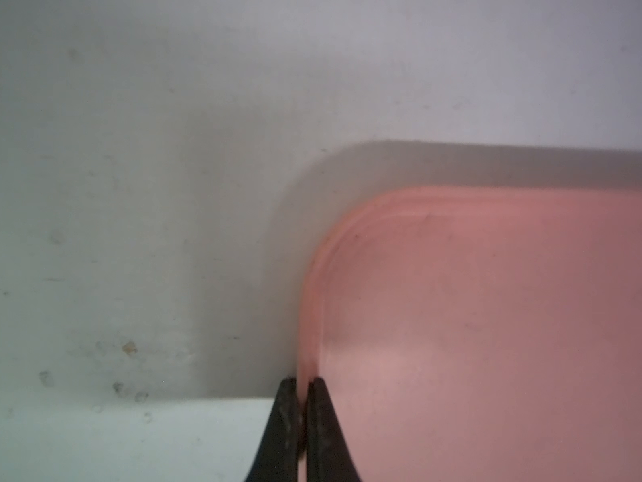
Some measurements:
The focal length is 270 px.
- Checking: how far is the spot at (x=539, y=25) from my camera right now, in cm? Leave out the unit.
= 7.7
